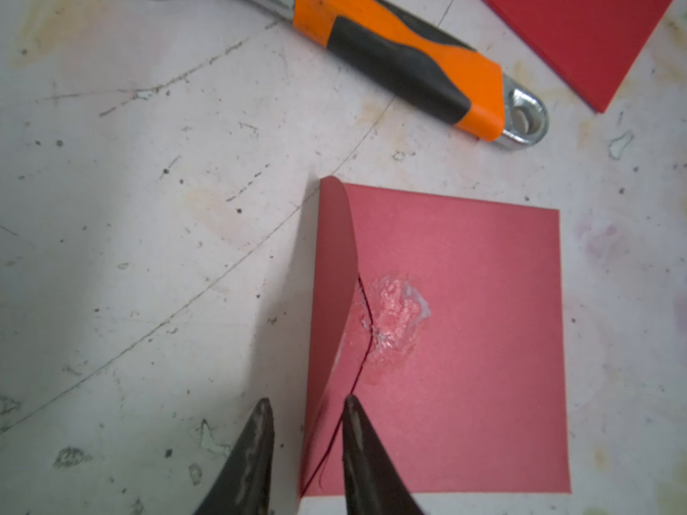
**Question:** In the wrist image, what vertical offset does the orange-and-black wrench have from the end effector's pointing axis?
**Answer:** 10.1 cm up

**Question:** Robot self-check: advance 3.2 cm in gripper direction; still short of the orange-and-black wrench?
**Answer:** Yes

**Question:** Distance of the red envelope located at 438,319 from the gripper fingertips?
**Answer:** 6.2 cm

